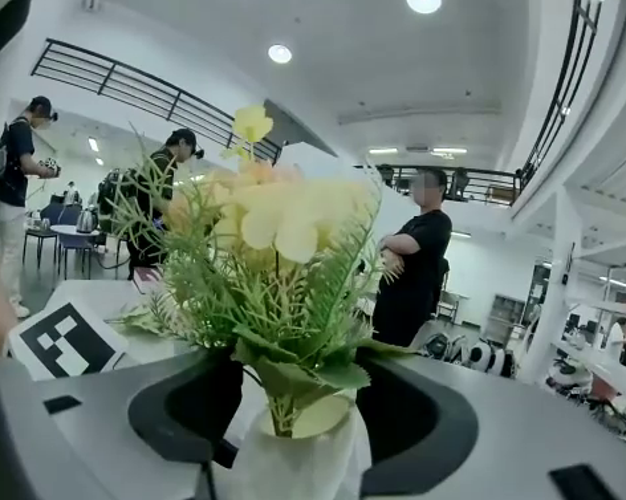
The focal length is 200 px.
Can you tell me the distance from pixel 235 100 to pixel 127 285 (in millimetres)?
5599

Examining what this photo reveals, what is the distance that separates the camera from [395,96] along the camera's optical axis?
501.3 centimetres

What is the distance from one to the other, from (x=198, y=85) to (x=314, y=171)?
11.447 feet

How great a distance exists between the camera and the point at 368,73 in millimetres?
4428

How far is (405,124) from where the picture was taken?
601.9 centimetres

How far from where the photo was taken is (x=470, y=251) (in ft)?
14.71

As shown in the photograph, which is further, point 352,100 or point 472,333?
point 352,100

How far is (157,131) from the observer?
9.852ft

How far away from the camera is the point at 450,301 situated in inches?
167.21

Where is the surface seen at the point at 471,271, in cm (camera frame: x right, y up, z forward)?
(403.0, -52.9, 440.6)

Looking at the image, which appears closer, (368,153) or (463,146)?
(463,146)

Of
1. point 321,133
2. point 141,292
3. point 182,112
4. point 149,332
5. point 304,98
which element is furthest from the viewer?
point 321,133

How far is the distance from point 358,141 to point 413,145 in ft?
7.19

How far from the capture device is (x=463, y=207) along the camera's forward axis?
3.98 m

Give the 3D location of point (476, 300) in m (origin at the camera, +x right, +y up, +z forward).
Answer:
(4.117, -1.243, 4.228)

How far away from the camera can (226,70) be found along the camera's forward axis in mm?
3779

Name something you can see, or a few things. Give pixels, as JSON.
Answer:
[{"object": "green stems", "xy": [285, 399]}]

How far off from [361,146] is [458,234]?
5527 millimetres
